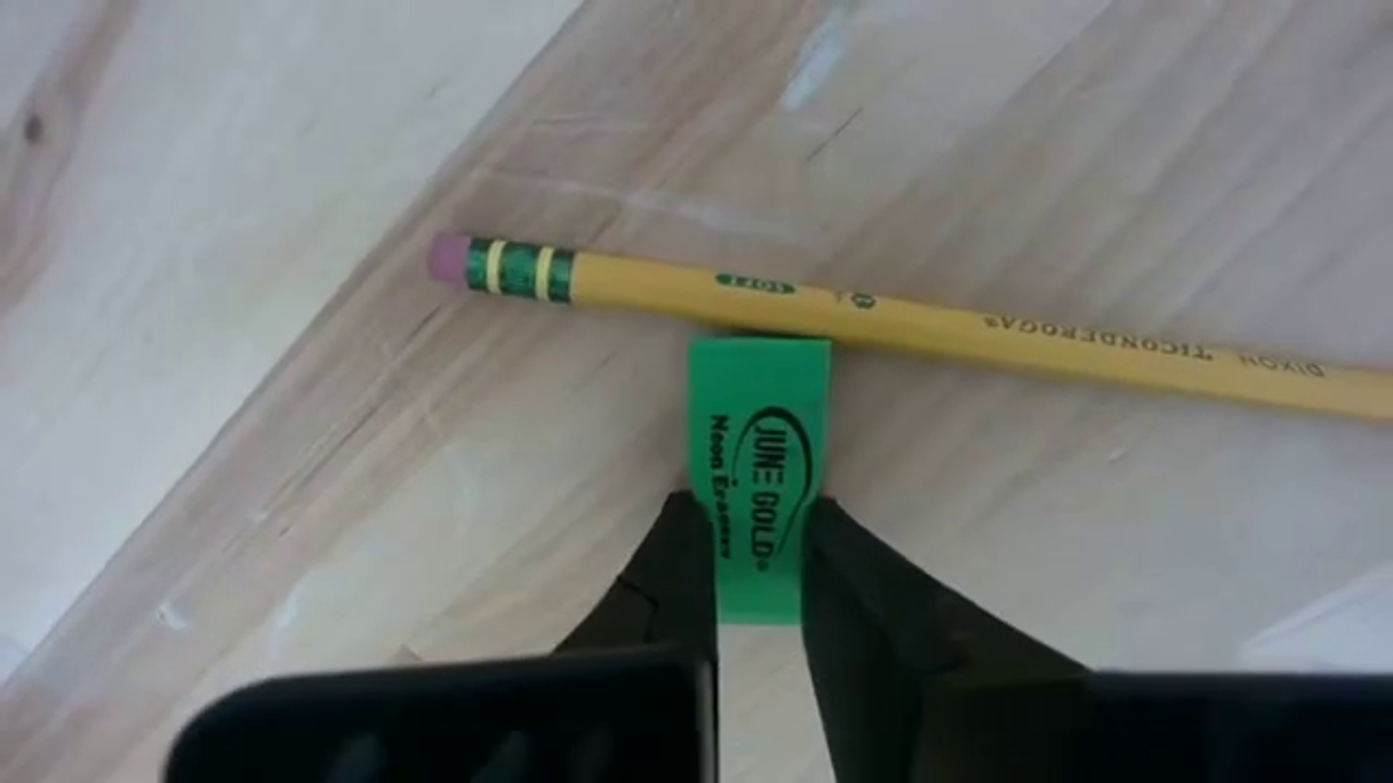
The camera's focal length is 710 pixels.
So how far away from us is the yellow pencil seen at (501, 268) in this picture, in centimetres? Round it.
Maybe 9 centimetres.
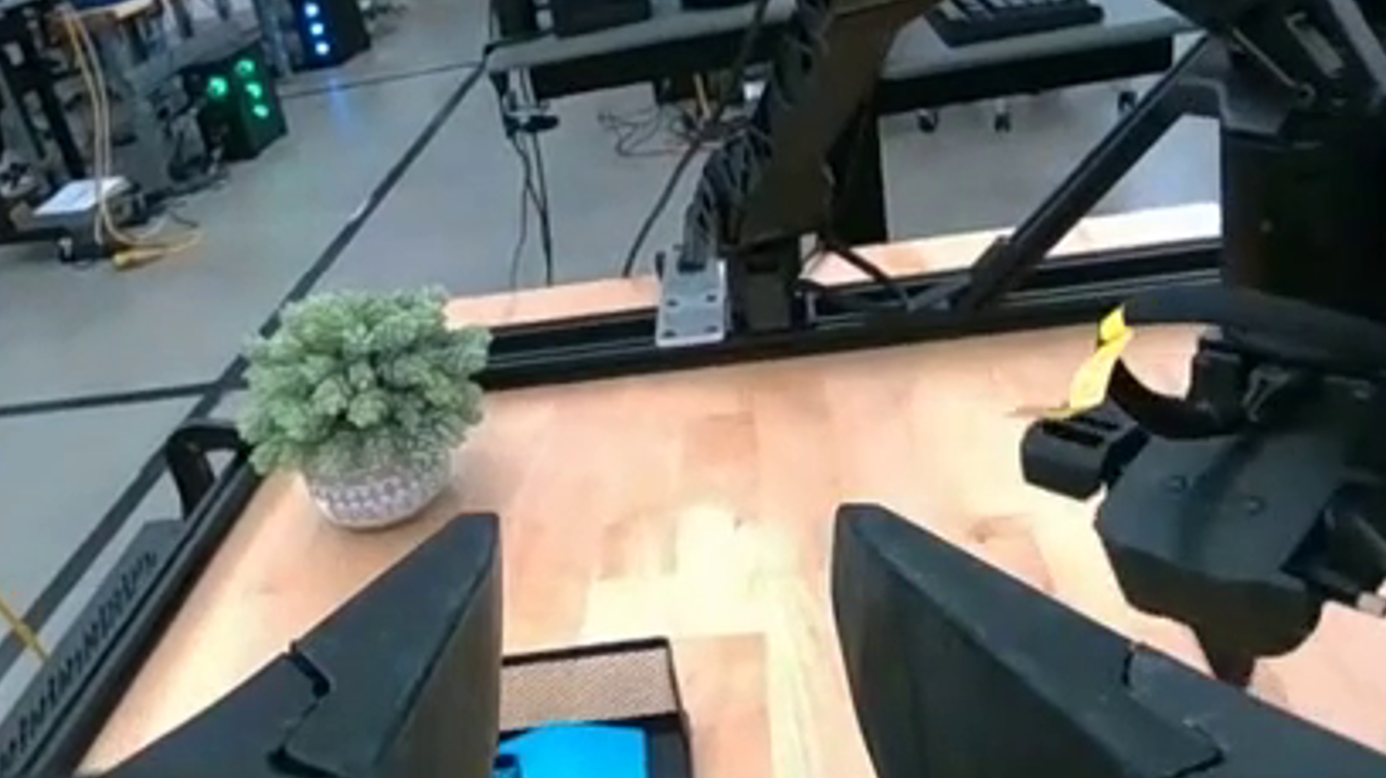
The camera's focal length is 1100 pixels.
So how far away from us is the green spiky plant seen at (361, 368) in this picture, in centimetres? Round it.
Maybe 64 centimetres.
